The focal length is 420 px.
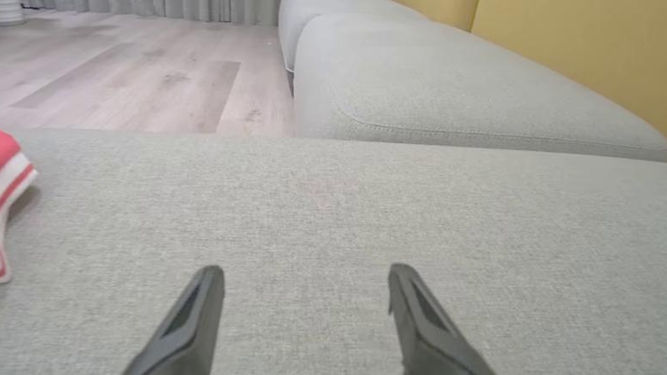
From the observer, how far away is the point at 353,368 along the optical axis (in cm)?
16.3

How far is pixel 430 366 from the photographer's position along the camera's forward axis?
0.078 m

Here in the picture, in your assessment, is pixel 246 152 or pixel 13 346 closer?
pixel 13 346

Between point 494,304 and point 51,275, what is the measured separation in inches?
8.56

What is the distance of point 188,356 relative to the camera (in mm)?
73

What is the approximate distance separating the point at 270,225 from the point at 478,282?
0.119 m

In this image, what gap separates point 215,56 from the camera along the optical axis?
7.693ft

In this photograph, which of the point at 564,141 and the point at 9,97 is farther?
the point at 9,97

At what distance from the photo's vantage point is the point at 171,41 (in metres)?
2.592

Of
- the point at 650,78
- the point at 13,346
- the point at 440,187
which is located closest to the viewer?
the point at 13,346

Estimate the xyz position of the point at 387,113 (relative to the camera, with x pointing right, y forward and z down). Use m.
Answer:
(0.075, 0.613, -0.102)

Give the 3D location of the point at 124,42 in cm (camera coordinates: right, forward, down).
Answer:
(-121.3, 245.9, -84.5)

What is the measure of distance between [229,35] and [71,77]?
1.361 m

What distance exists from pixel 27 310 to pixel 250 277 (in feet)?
0.330

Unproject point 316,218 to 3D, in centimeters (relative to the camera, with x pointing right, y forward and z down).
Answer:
(-1.0, 25.6, 1.9)

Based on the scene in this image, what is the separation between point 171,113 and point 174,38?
1.430 metres

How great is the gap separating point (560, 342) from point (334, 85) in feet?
1.982

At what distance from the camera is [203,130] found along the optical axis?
139.3cm

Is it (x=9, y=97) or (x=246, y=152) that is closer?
(x=246, y=152)

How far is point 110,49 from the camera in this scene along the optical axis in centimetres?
226.7

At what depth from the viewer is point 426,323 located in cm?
8.5

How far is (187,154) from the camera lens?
33.4 centimetres

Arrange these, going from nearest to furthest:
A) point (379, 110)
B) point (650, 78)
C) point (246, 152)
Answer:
point (246, 152) → point (379, 110) → point (650, 78)
